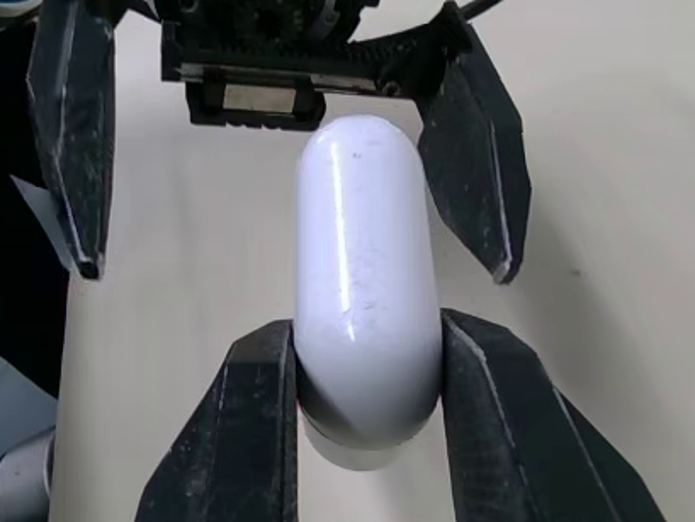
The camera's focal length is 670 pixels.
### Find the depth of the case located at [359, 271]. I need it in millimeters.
Estimated at 90 mm.

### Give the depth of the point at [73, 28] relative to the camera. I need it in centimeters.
About 13 cm.

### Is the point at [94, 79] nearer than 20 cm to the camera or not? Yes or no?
yes

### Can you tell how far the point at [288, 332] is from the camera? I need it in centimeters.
9 cm or so.

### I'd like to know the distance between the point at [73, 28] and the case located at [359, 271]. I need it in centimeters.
~8 cm

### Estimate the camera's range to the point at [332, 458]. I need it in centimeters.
Somewhere near 9 cm.

